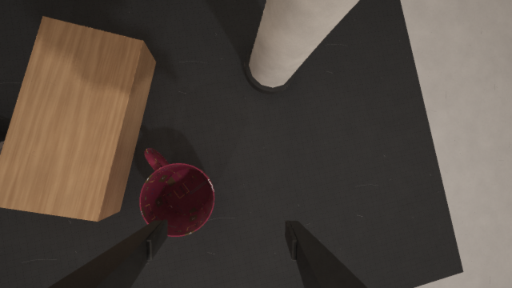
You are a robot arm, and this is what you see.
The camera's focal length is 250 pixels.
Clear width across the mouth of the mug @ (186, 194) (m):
0.08
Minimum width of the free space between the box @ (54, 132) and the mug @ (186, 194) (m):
0.03
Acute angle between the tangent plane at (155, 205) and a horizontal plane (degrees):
86
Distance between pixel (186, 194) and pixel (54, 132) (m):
0.19
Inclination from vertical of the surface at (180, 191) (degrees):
90
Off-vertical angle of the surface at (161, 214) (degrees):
4
